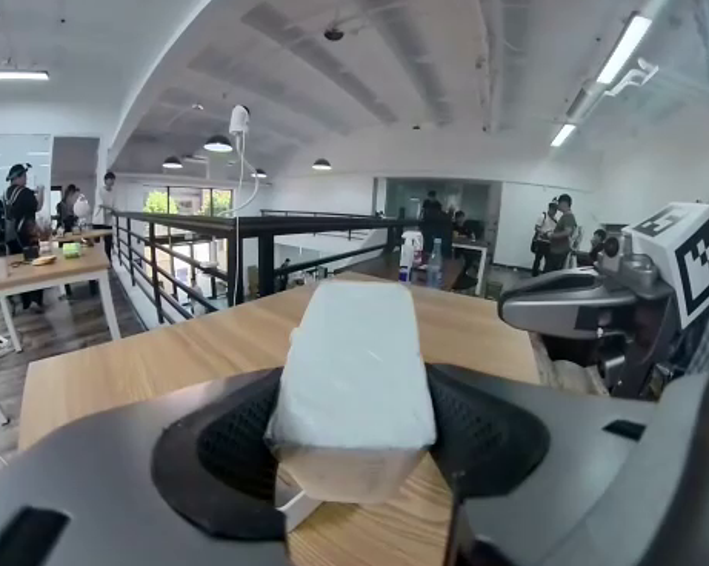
- more distant: the surface at (233, 94) or the surface at (460, 146): surface at (460, 146)
- viewer distance to the surface at (239, 269) (feet): 2.6
- estimated 3D distance, the surface at (502, 248) to the surface at (414, 196) (feet): 7.8
- the surface at (414, 196) depth from viewpoint (feet): 17.2
- the surface at (362, 271) / the surface at (460, 146) distance (feet): 16.2
- the surface at (520, 74) distance from lens (feet): 7.1
